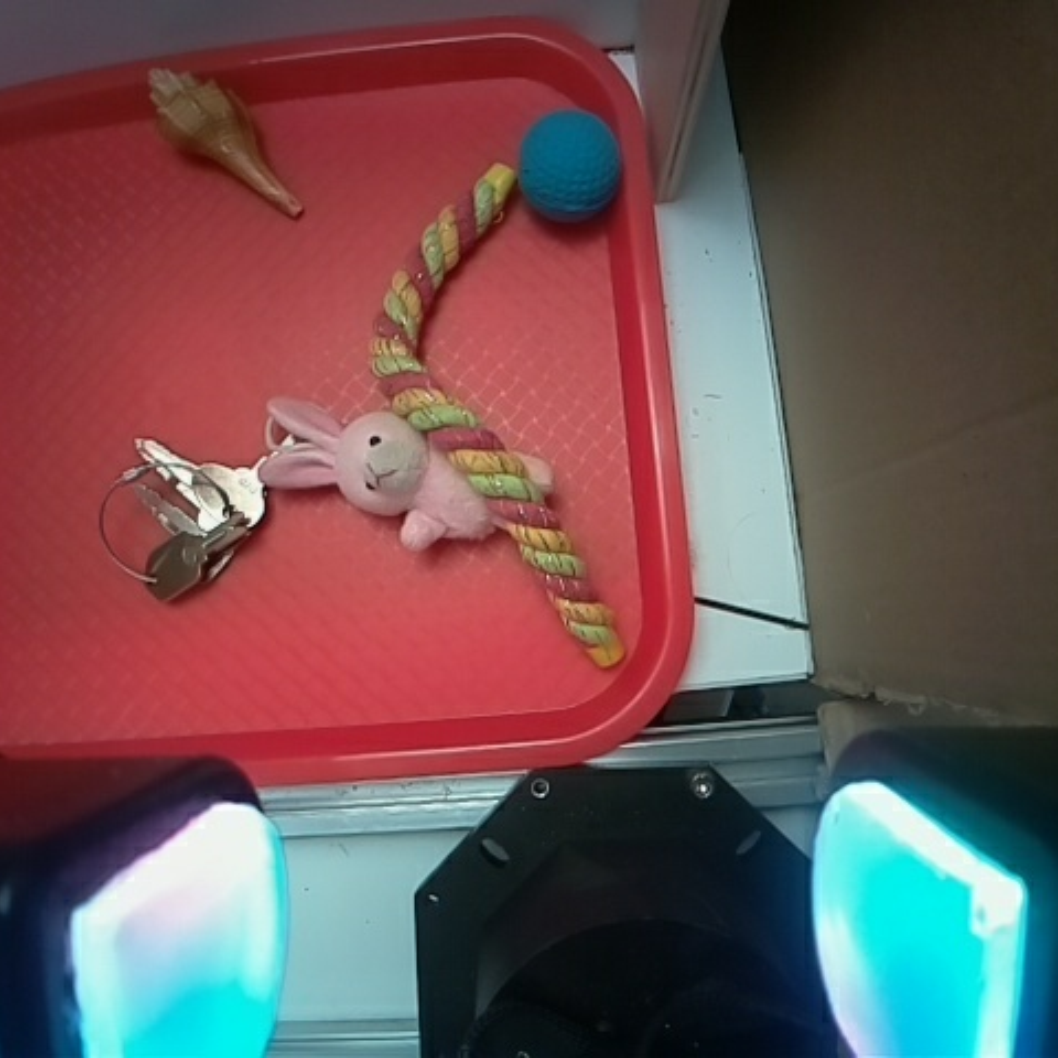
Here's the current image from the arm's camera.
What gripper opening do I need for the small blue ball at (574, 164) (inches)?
Probably around 1.5 in.
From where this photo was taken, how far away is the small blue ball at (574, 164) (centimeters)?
The depth is 27.6 cm.
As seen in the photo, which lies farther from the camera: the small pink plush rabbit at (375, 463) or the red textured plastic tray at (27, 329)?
I'd go with the red textured plastic tray.
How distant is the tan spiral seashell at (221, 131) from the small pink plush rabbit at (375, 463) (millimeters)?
Straight line: 171 mm.
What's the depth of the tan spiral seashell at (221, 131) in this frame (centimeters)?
Somewhere near 29.9 cm.
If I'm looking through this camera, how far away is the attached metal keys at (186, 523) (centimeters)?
About 29.4 cm.
